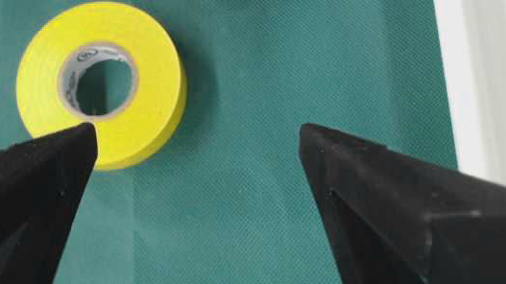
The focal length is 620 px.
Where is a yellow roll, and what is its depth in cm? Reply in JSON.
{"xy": [93, 33], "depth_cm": 27.9}
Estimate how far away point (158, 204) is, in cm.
27.6
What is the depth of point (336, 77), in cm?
27.8
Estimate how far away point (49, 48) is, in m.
0.280
